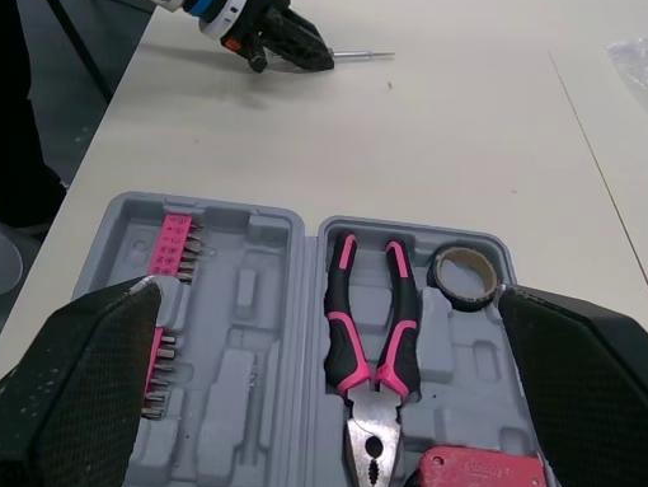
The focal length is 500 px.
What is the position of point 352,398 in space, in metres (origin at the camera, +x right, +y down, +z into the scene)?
(0.013, 0.074, 0.235)

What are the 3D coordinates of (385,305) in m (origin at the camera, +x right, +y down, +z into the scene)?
(0.033, 0.035, 0.278)

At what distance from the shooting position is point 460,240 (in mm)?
302

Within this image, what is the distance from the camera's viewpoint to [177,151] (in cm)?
34.6

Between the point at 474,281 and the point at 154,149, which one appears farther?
the point at 154,149

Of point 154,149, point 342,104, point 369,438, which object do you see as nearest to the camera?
point 369,438

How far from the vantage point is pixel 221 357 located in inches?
9.66

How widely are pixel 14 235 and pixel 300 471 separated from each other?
11.25 inches

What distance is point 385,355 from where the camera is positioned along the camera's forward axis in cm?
24.8

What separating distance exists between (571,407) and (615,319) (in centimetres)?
1.5

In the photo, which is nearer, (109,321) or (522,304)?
(109,321)

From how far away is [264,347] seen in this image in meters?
0.253

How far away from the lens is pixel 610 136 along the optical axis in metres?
0.429

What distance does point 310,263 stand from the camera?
28.1cm

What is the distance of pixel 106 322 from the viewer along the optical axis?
0.229 ft

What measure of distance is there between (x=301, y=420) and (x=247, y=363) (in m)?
0.039

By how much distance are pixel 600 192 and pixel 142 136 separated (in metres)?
0.340

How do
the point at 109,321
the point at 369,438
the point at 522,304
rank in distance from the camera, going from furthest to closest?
the point at 369,438 > the point at 522,304 > the point at 109,321

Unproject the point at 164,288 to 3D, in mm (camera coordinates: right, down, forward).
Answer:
(-85, 24, 257)

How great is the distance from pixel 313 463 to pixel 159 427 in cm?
7.1

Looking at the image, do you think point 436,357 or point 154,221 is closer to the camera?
point 436,357

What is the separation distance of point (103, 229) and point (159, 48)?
216 millimetres

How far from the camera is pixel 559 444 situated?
8.1 centimetres
